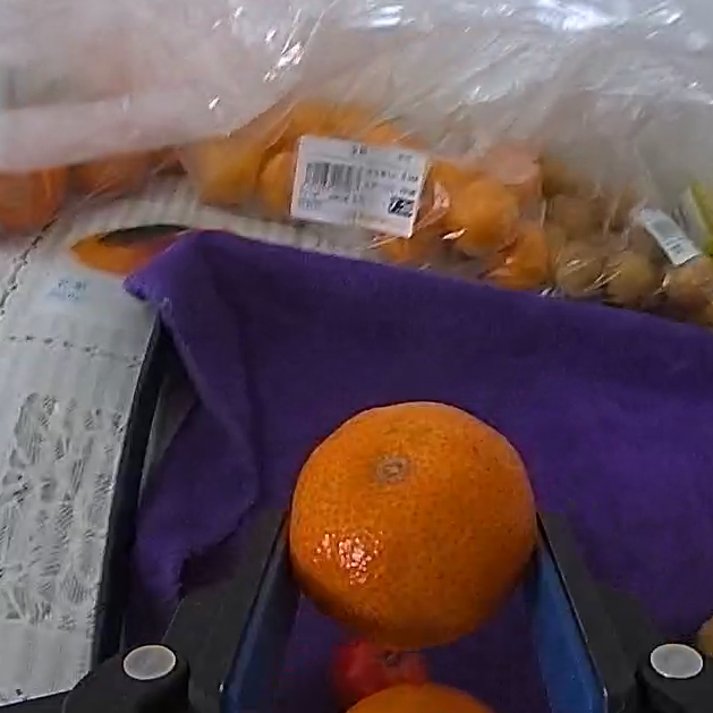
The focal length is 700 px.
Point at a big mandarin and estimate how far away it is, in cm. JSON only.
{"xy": [412, 514], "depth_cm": 10.2}
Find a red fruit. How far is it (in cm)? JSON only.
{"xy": [362, 667], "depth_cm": 15.0}
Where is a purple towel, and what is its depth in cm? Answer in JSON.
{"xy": [645, 426], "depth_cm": 27.1}
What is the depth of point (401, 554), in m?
0.099
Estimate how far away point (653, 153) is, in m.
0.287
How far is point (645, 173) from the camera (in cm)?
30.3
